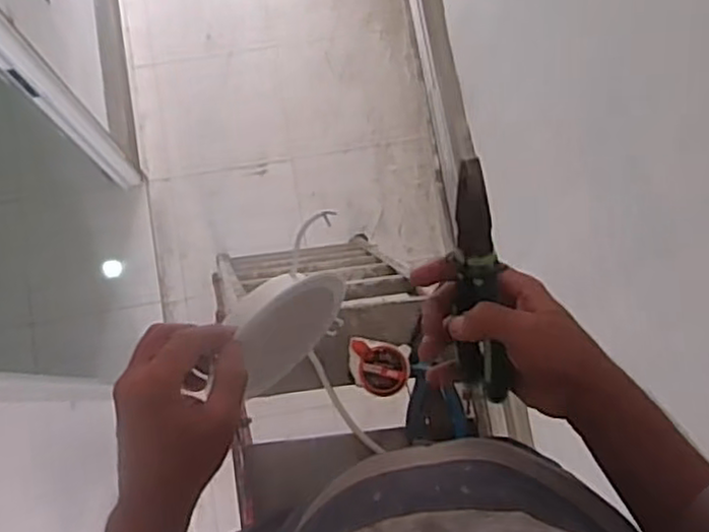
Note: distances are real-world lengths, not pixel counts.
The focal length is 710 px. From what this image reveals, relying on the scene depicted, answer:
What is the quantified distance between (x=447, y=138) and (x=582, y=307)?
1.214 meters

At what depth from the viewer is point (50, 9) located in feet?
6.518

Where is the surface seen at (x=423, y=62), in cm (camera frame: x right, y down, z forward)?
(27.1, -80.4, 281.4)

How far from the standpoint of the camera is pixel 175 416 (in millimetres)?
448

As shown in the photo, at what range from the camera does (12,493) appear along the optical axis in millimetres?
1191

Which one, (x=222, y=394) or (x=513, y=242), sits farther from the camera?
(x=513, y=242)

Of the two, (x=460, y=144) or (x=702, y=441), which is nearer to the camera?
(x=702, y=441)

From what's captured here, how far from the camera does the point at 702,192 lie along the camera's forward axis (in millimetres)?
1143

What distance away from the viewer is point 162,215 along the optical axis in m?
2.747

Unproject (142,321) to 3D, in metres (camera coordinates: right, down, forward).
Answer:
(-0.806, 0.211, 2.710)

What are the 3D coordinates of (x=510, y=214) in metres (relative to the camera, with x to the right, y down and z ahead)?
(0.454, -0.149, 2.076)

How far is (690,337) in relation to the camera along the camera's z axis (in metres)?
1.252

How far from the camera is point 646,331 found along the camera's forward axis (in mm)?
1363

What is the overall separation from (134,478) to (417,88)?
2.516 m

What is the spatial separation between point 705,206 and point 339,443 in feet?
2.367

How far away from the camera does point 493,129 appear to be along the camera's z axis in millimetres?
2144

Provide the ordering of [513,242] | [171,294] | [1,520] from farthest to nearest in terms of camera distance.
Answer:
[171,294] → [513,242] → [1,520]

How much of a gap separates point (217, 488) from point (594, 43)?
1.118m

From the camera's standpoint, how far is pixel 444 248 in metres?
2.618

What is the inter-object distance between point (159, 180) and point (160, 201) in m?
0.082

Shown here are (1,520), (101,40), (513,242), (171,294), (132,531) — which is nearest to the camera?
(132,531)

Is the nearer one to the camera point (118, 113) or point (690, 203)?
point (690, 203)

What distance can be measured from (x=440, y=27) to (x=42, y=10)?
137.9 centimetres
